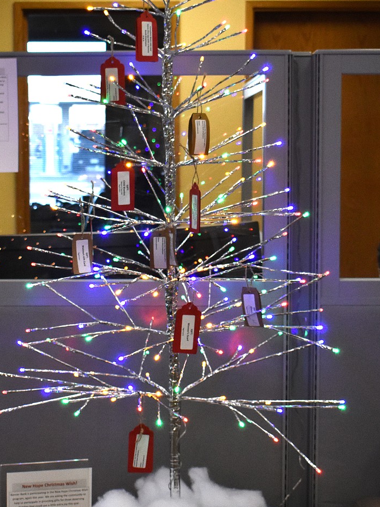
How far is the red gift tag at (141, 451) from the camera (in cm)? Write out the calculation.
Endpoints: (141, 423), (140, 473)
True span ≈ 10.4 cm
Apparent span = √((141 − 140)² + (473 − 423)²) = 50 px
Focal length ≈ 770 px
Distance = focal length × true span / apparent span = 770 × 10.4 / 50 = 160.2 cm
